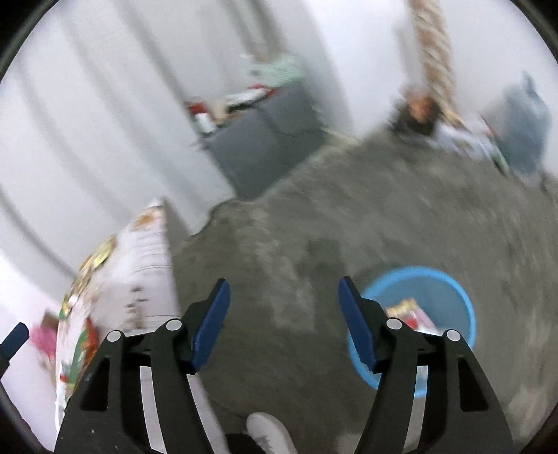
How far from the camera would you say pixel (254, 168) is, in millimetres? Return JSON. -> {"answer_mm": 963}
Is pixel (426, 193) farther from the camera than pixel (136, 209), or is it the other way around? Return JSON. -> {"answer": "pixel (136, 209)"}
Depth estimate for pixel (408, 248), please. (Unit: millimetres) Return JSON. -> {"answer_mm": 607}
What distance is pixel (259, 181) from the camera at, in millimetres? Return JSON. -> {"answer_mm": 1013}
Is pixel (176, 188) more than 410 millimeters from where the picture was taken? Return JSON. -> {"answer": true}
What is the direct line distance between pixel (176, 188) and pixel (276, 366), in millimetres? Return JSON. -> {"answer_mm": 898}
Guess how far pixel (276, 366) is from the lens. (Unit: millimetres) Return JSON. -> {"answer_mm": 552}
how far apart pixel (408, 248) and pixel (254, 168)
(Unit: millimetres) Return JSON. -> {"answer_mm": 732}
